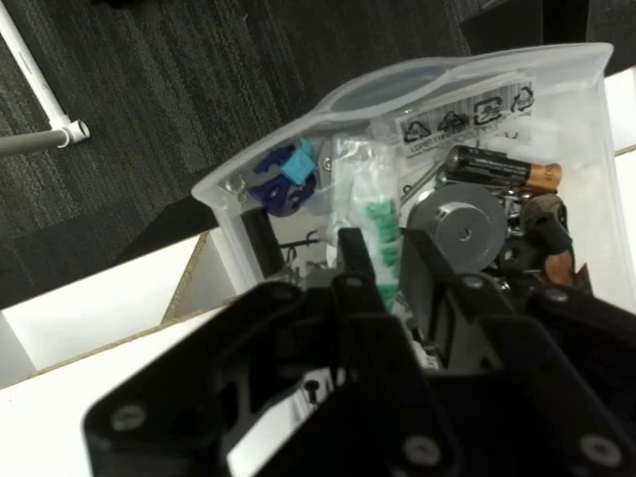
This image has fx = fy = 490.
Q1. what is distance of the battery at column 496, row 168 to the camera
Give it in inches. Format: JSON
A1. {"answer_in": 8.6}

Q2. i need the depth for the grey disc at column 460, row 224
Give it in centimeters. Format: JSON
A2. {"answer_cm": 22.2}

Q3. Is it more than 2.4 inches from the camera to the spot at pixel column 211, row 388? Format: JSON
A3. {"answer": true}

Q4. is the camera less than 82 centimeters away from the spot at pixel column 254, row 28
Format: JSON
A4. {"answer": false}

